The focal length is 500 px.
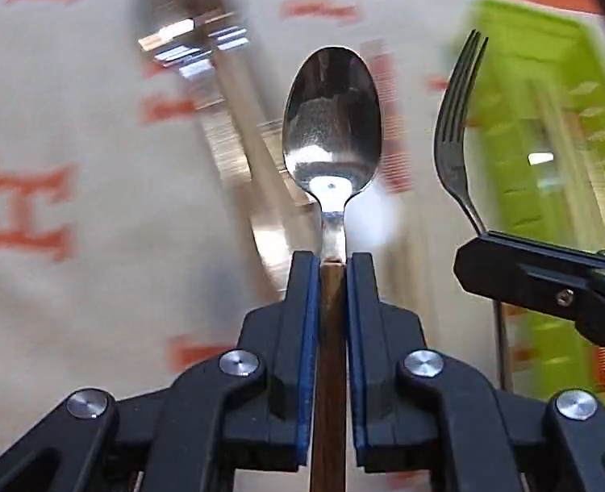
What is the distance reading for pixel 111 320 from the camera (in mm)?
199

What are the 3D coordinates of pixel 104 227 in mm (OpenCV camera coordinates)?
(-87, -5, 208)

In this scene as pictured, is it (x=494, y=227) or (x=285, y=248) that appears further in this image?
(x=494, y=227)

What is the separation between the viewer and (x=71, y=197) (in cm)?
20.6

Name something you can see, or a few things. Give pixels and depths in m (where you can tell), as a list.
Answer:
- green utensil tray (557, 141): 0.302 m
- small steel spoon (333, 129): 0.131 m
- fork (456, 117)

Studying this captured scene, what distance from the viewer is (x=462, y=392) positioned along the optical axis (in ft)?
0.251

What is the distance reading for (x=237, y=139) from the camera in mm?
238

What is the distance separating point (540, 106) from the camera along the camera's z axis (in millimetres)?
309

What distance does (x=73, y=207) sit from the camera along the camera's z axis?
0.205 m

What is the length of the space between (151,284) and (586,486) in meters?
0.185

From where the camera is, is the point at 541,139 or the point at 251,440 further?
the point at 541,139

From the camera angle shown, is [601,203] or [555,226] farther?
[601,203]

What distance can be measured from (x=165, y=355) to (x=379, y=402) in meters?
0.142

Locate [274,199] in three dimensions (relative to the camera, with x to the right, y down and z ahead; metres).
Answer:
(-0.013, -0.022, 0.235)

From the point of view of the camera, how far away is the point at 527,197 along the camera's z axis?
245mm

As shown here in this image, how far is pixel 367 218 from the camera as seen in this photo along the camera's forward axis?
0.229 meters

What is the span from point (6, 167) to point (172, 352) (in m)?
0.112

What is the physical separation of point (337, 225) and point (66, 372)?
136 mm
